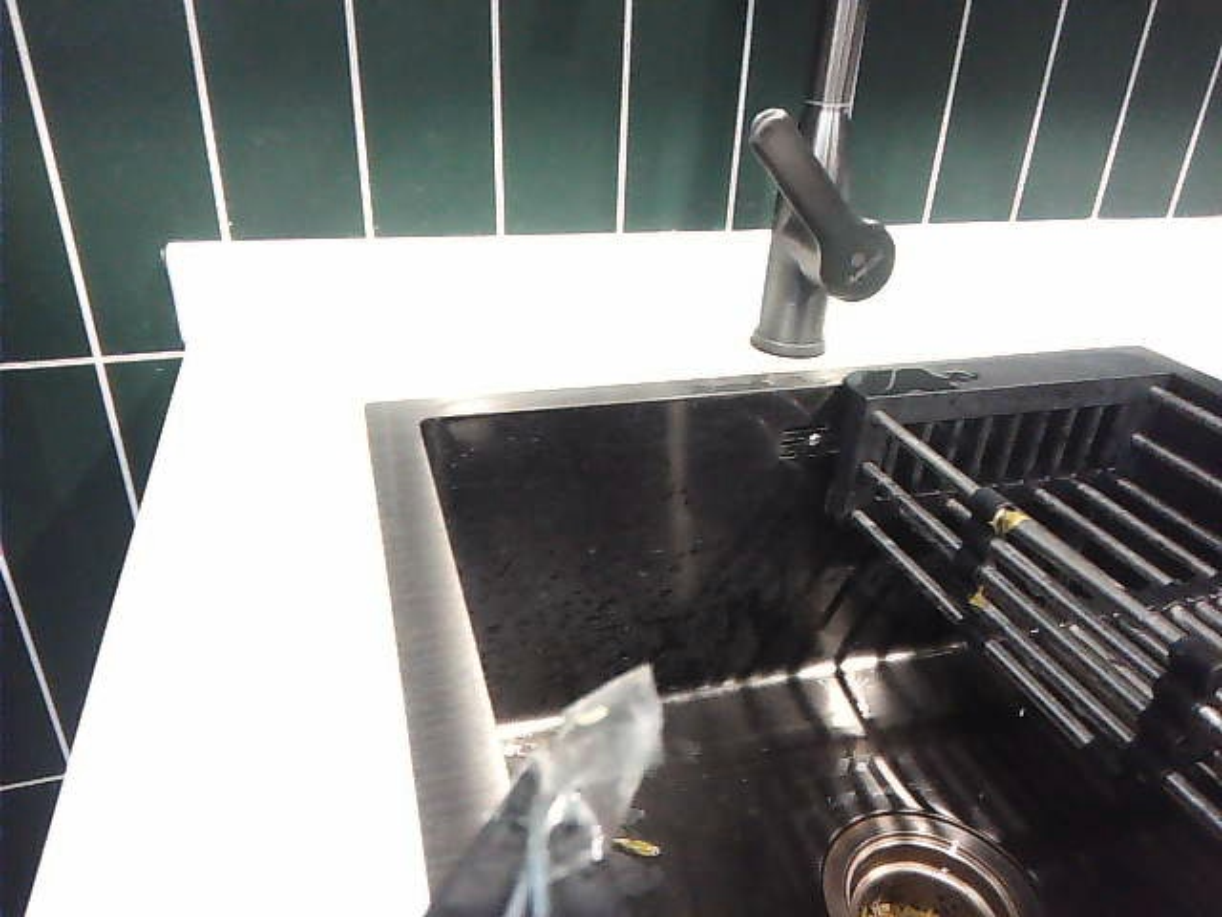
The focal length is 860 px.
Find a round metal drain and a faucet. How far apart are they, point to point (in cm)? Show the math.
Round metal drain: at (898, 864), depth ≈ 45.3 cm
Faucet: at (825, 253), depth ≈ 44.8 cm
Gap in the image plane ≈ 31.9 cm
Depth gap = 45.3 - 44.8 = 0.5 cm
Total distance = sqrt(gap in the image plane^2 + depth gap^2) = sqrt(31.9^2 + 0.5^2) = 31.9 cm
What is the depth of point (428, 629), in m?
0.280
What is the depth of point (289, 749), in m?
0.234
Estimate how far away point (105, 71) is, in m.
0.440
